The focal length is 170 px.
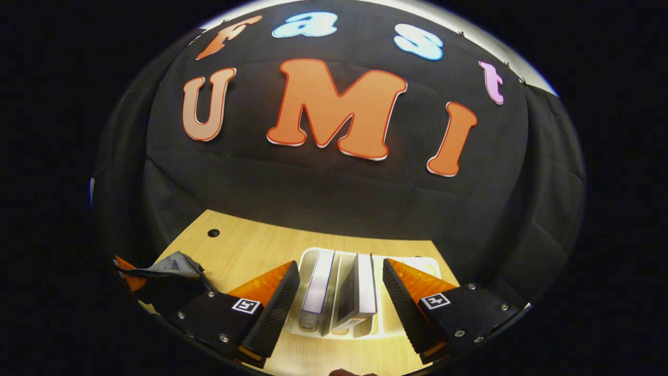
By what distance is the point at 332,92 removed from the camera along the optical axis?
1.270 ft

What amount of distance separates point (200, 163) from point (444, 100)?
3.089ft

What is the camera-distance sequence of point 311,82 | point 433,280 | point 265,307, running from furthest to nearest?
1. point 311,82
2. point 433,280
3. point 265,307

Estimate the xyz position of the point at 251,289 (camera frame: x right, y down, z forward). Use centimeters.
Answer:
(-5.9, 7.8, 8.9)

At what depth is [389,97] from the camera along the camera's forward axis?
15.34 inches

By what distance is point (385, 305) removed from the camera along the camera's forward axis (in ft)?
1.161

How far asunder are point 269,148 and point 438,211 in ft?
2.340

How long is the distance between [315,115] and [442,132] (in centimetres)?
41.0

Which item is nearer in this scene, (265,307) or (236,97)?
(265,307)

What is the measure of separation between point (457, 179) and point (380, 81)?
49.5 centimetres

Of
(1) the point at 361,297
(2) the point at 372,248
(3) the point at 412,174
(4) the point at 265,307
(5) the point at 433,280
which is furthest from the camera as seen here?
(2) the point at 372,248

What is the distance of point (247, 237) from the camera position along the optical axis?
1.886 feet

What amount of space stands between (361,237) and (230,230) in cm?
57.2

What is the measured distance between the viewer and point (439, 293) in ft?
0.224

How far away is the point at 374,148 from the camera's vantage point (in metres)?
0.480

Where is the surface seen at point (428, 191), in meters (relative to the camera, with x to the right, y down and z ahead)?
(0.353, -0.005, 0.567)

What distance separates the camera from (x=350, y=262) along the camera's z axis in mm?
379

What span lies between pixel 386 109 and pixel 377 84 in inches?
3.56

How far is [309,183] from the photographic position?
1.839 feet

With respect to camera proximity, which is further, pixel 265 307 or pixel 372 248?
pixel 372 248

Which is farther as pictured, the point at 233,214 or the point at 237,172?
the point at 233,214

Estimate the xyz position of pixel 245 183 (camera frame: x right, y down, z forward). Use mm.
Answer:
(-340, -40, 567)

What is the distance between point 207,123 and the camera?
423 millimetres
